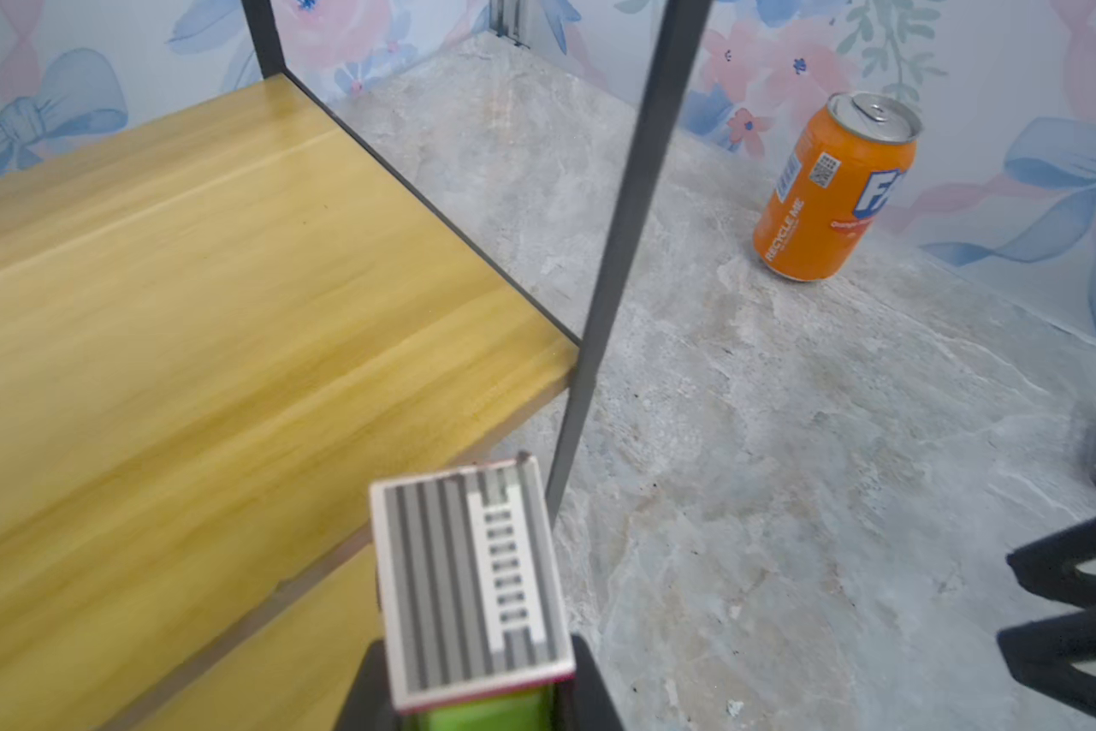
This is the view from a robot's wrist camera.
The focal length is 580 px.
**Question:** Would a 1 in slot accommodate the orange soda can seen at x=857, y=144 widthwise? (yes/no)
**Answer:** no

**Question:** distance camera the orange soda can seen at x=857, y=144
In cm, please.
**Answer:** approximately 35 cm

